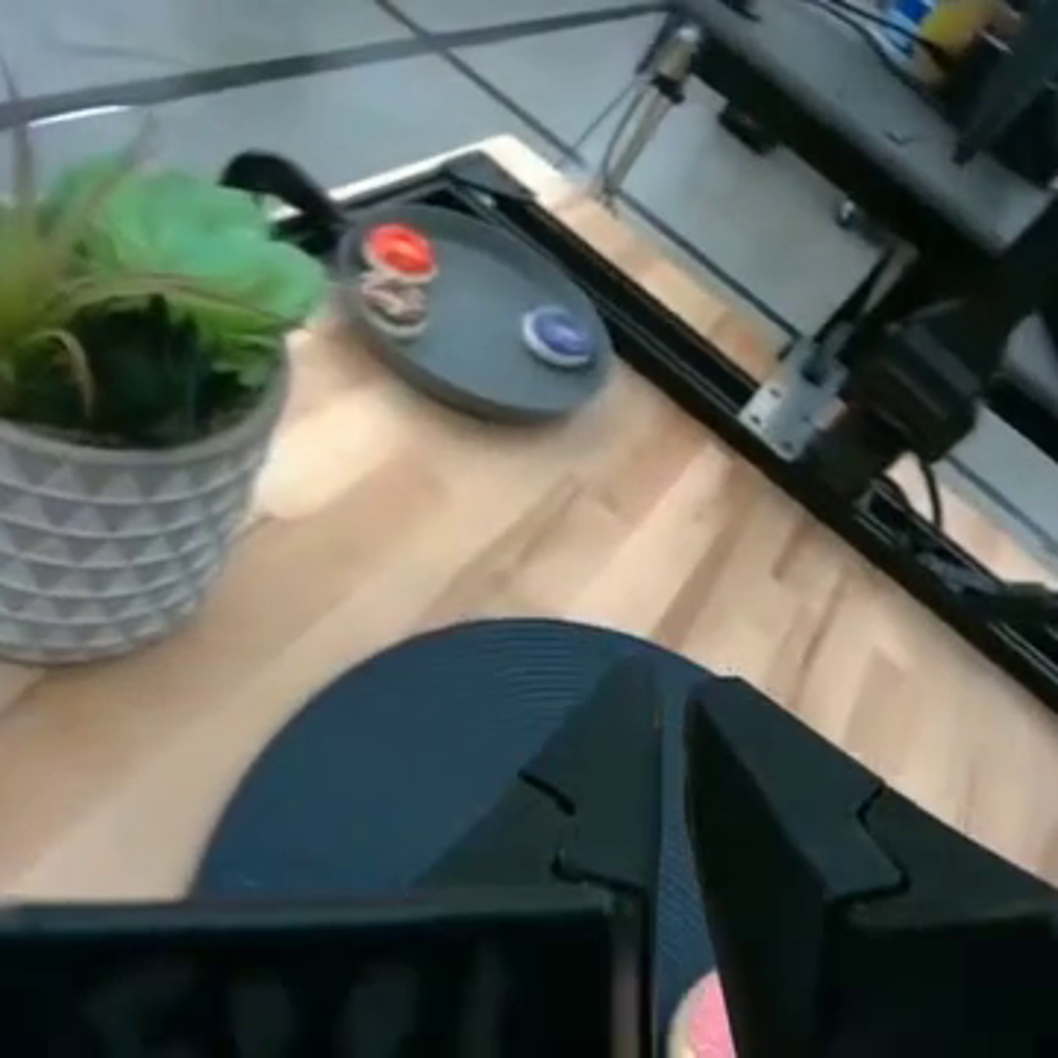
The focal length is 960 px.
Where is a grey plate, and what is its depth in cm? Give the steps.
Location: (465, 362)
Opposite edges: (344, 236), (595, 394)
Span in pixels = √((595 − 344)² + (394 − 236)²) = 297 px
Real span ≈ 19.2 cm
Distance from the camera = focal length × real span / span in pixels = 960 × 19.2 / 297 = 62.1 cm
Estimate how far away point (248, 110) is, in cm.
226.7
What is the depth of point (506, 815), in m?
0.069
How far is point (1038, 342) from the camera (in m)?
1.059
